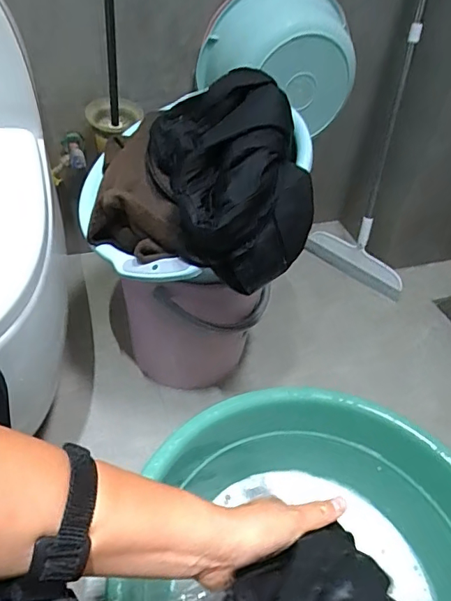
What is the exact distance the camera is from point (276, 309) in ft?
3.816

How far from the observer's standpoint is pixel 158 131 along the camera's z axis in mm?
658

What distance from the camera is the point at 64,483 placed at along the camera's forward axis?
0.304m

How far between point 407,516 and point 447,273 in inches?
35.73

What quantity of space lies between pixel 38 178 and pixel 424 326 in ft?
3.299

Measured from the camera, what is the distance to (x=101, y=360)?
3.400 ft

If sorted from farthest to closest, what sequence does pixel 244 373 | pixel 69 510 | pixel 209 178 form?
pixel 244 373, pixel 209 178, pixel 69 510

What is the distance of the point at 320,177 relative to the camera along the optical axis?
149.7cm

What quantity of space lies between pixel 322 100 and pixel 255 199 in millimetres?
562

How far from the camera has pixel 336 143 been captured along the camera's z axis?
1.407 metres

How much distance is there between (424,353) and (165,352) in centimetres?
67.6

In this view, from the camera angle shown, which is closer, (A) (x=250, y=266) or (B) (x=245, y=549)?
(B) (x=245, y=549)

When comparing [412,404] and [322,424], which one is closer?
[322,424]

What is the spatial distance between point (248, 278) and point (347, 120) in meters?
0.914

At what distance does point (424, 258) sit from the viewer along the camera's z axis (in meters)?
1.443

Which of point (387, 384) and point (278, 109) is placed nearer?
point (278, 109)

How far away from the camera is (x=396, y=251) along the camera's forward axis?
137.2cm

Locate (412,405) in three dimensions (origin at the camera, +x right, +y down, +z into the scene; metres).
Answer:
(0.423, 0.237, 1.076)

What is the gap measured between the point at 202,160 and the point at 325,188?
99.5 centimetres

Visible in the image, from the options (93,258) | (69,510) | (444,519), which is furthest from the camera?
(93,258)

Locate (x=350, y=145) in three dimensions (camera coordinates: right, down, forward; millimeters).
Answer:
(375, -465, 1427)

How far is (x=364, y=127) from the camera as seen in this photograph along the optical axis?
4.522ft

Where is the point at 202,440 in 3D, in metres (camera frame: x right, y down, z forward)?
(-0.035, 0.211, 0.718)
